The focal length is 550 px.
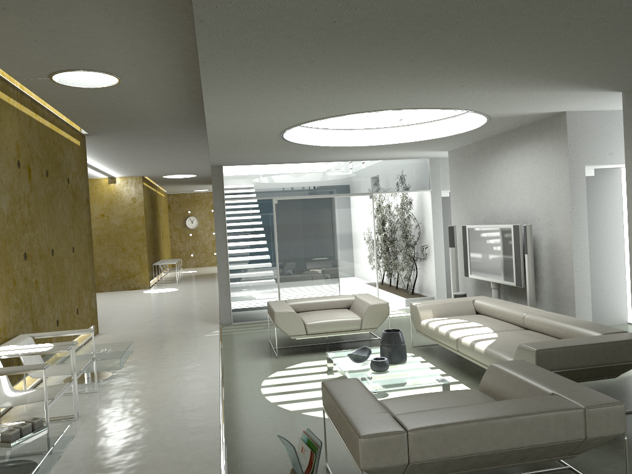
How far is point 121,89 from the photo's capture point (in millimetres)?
6333

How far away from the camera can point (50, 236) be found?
691 cm

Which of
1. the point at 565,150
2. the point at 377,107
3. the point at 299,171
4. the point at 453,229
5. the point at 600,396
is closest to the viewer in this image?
the point at 600,396

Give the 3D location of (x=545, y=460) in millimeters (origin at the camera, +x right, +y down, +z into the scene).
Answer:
(1275, 1241, 3035)

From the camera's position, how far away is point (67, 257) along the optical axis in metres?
7.61

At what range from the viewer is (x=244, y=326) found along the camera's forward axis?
8993mm

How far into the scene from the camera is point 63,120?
7765 mm

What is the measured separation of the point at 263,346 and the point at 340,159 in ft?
11.9

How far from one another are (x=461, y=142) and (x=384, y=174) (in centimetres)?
191

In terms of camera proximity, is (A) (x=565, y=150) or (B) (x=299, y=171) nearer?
(A) (x=565, y=150)

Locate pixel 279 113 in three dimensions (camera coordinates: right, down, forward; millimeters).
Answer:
(-346, -1186, 5247)

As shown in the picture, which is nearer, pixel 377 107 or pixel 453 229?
pixel 377 107

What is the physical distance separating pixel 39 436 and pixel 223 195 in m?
5.97

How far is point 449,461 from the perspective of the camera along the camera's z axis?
279cm

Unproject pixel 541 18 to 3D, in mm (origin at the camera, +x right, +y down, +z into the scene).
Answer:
(1265, -1227, 3069)

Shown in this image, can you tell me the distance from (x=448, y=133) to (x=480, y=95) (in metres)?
2.36

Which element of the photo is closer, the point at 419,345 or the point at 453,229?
the point at 419,345

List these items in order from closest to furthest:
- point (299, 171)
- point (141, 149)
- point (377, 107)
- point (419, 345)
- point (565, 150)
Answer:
1. point (377, 107)
2. point (565, 150)
3. point (419, 345)
4. point (299, 171)
5. point (141, 149)

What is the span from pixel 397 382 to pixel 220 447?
5.29 feet

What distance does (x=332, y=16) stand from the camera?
9.41 ft

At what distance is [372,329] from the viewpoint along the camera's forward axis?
22.8 ft

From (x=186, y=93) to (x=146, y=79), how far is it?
0.74 metres

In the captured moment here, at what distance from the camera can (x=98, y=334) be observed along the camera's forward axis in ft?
29.7
